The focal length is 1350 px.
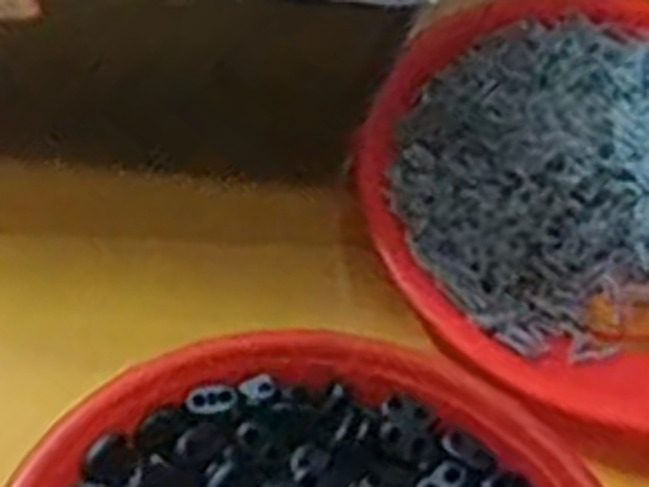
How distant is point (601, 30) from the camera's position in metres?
0.657

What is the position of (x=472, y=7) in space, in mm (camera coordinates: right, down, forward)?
(70, -112, 655)

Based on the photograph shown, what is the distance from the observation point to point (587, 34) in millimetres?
654

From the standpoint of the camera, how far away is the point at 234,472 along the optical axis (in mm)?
504

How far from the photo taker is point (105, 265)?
1.823 feet

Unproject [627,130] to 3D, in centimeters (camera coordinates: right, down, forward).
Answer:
(13.4, -5.1, 62.0)

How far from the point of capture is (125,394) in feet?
1.650

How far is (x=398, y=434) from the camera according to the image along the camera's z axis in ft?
1.695

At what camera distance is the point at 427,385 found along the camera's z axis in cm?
52.4

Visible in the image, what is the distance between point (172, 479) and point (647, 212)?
0.242 m

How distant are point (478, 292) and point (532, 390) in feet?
0.172

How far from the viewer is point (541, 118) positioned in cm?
60.9

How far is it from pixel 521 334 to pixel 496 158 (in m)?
0.079

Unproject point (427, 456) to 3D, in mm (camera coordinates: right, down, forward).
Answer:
(38, 80, 515)

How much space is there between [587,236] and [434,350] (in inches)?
3.76

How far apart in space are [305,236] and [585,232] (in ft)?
0.391

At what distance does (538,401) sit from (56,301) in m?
0.194

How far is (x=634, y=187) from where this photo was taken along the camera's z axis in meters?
0.605
